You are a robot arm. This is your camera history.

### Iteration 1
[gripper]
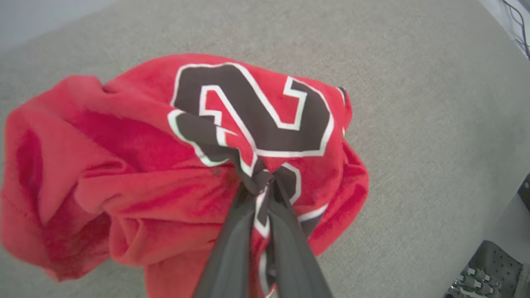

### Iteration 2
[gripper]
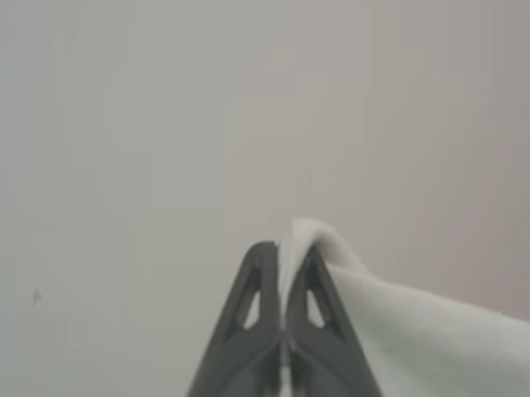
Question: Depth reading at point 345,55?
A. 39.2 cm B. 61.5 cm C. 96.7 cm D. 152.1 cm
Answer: A. 39.2 cm

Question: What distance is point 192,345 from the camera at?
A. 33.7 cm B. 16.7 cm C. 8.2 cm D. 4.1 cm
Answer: A. 33.7 cm

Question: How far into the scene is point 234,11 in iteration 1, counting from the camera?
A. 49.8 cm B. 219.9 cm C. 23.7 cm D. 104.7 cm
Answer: C. 23.7 cm

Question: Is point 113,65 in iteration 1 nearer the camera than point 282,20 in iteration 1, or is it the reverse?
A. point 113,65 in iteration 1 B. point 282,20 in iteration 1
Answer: A. point 113,65 in iteration 1

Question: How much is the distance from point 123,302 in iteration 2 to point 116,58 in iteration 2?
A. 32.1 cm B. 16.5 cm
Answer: B. 16.5 cm

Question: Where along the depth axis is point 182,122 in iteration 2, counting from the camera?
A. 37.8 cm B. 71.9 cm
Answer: A. 37.8 cm

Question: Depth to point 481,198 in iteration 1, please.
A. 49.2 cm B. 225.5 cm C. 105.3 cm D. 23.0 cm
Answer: D. 23.0 cm

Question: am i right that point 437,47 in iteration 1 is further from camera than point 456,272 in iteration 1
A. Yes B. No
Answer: A. Yes

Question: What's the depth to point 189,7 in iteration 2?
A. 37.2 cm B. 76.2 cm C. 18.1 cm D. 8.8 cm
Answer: A. 37.2 cm

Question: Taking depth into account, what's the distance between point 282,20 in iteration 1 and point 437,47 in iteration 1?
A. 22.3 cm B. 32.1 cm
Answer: A. 22.3 cm

